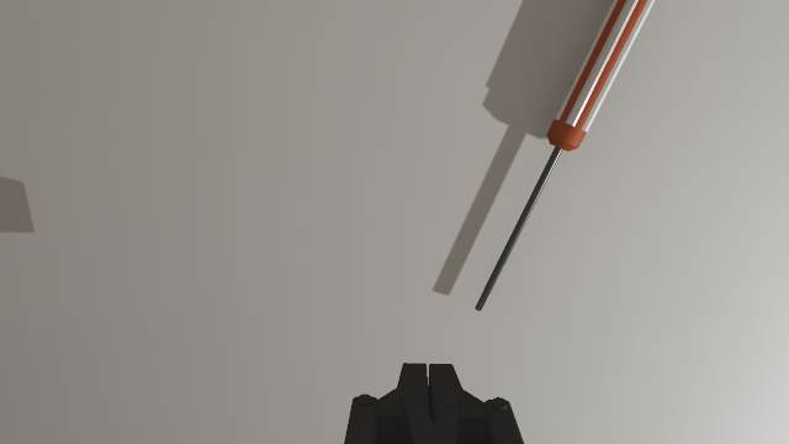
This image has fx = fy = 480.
Prompt: Is the spot at pixel 36,5 positioned less than 10 centimeters from the arm's fingertips?
Response: no

Prompt: So is the screwdriver left of the fingers, or right of them?
Response: Relative to the gripper, the screwdriver is on the right.

Prompt: What's the straight-line gap from fingertip to the spot at pixel 212,360?
Response: The spot at pixel 212,360 sits 12.6 centimeters from the gripper's fingertips.

